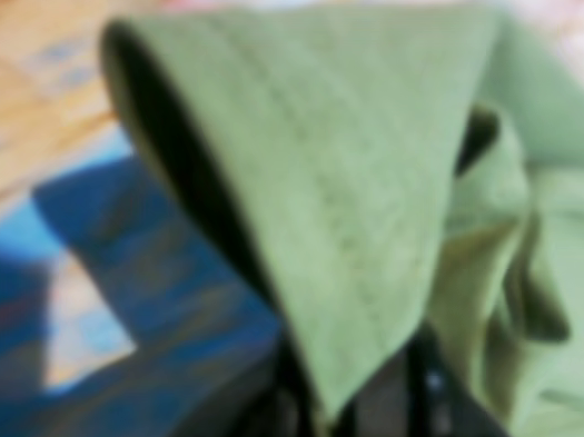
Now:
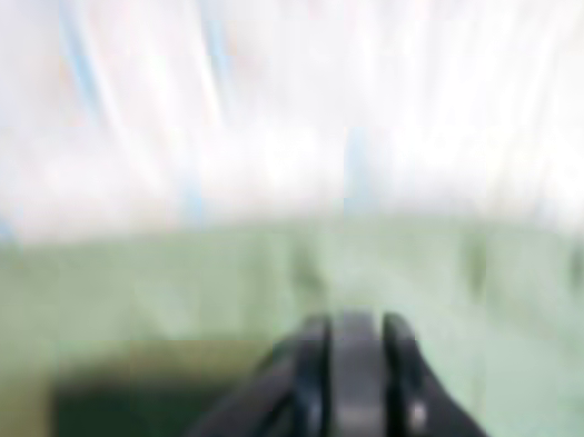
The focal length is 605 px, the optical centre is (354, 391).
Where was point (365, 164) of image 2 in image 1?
out of view
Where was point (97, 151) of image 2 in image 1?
out of view
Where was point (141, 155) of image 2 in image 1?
out of view
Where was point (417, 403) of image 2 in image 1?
on the gripper
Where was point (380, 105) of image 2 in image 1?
out of view
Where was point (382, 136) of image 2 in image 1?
out of view
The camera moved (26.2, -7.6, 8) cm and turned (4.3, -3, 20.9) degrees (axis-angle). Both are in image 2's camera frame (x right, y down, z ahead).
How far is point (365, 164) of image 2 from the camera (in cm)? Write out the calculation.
In image 1: out of view, so can't triangulate
Depth ≈ 17.1 cm
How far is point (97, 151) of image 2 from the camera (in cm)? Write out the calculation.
In image 1: out of view, so can't triangulate
Depth ≈ 14.7 cm
